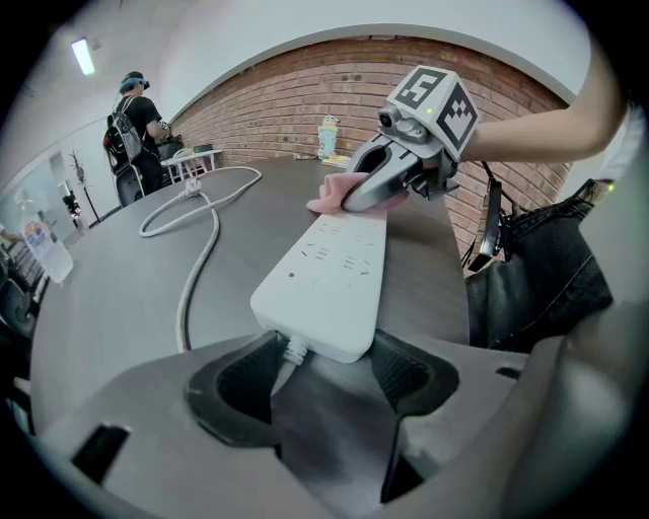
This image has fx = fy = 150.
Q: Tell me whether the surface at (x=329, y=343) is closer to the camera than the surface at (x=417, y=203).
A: yes
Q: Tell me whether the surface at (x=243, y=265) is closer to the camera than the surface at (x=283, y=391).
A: no
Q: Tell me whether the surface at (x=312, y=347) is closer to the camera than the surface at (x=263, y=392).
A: no
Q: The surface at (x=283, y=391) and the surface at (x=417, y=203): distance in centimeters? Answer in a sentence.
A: Going straight from the surface at (x=283, y=391) to the surface at (x=417, y=203) covers 47.6 centimeters.
